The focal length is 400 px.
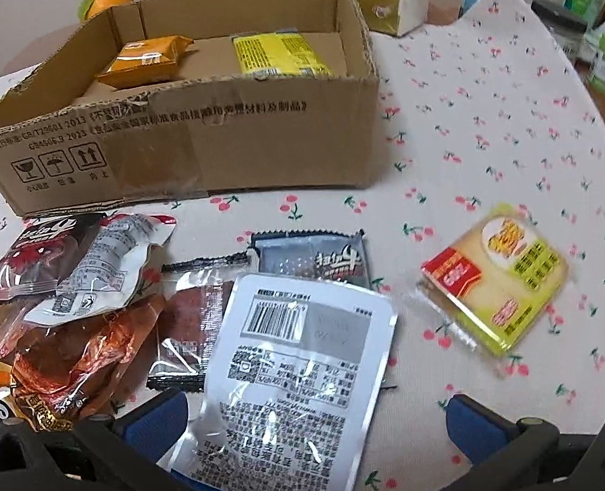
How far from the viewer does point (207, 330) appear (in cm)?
18.5

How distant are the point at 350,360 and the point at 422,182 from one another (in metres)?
0.137

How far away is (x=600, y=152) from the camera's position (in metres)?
0.282

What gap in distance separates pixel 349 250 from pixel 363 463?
0.332 feet

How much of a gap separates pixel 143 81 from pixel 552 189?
13.36 inches

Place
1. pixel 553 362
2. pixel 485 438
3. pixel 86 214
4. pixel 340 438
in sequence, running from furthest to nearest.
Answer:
pixel 86 214 > pixel 553 362 > pixel 340 438 > pixel 485 438

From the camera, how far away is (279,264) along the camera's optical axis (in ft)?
0.653

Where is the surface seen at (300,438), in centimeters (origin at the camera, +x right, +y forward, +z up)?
(-0.1, 14.8, -7.7)

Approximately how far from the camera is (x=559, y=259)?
188mm

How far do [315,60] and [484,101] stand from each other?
0.508 ft

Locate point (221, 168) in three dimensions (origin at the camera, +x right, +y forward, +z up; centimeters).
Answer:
(-4.6, 22.7, 4.5)

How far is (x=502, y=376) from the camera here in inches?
6.63

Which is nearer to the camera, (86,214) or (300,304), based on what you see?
(300,304)

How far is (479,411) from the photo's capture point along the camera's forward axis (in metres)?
0.104

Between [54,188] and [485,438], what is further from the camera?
[54,188]

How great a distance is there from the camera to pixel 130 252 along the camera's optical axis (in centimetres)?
19.5

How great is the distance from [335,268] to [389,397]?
0.065 m

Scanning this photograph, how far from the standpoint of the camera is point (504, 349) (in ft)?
0.521

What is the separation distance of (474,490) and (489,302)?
0.433 ft

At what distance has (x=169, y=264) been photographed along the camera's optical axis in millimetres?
216

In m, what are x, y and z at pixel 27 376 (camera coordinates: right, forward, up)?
(-0.130, 0.148, -0.055)

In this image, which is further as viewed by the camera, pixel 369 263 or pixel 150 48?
pixel 150 48

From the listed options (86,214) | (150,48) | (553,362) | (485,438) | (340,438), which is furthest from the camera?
(150,48)
